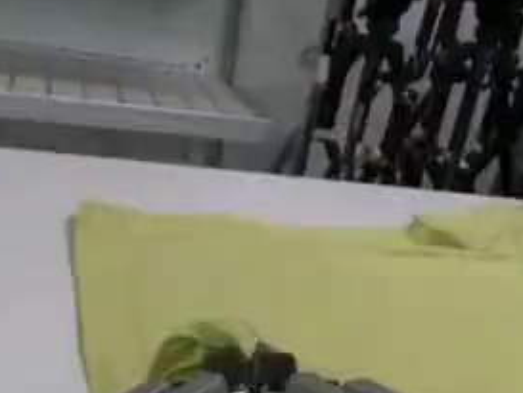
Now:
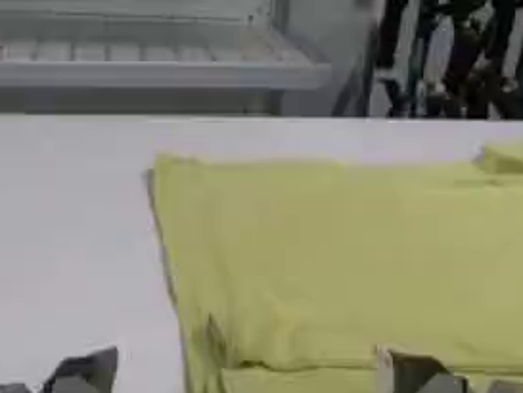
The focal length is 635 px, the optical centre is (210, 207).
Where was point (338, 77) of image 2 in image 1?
[279, 133]
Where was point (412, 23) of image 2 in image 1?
[354, 88]
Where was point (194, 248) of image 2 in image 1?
[109, 301]
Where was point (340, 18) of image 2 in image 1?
[284, 76]
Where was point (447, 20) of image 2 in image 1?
[387, 87]
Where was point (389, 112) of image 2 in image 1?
[327, 172]
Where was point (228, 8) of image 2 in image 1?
[176, 55]
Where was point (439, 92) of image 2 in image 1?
[376, 157]
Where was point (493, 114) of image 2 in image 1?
[426, 182]
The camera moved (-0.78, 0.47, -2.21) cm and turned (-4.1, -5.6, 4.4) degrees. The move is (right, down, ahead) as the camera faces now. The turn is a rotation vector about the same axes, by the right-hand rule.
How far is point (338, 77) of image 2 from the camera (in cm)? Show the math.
Match in image 1: (279, 133)
Lens distortion: small
With the camera's turn undone = (279, 133) rotated by (4.1, 5.6, -4.4) degrees = (336, 77)
Shift in x = 336 − 338 = -2 px, too small to triangulate
Depth by eye ≈ 103.4 cm
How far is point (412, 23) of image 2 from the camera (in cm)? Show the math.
Match in image 1: (354, 88)
Lens distortion: small
With the camera's turn undone = (354, 88) rotated by (4.1, 5.6, -4.4) degrees = (412, 23)
Shift in x = 412 − 412 = 0 px, too small to triangulate
Depth by eye ≈ 120.3 cm
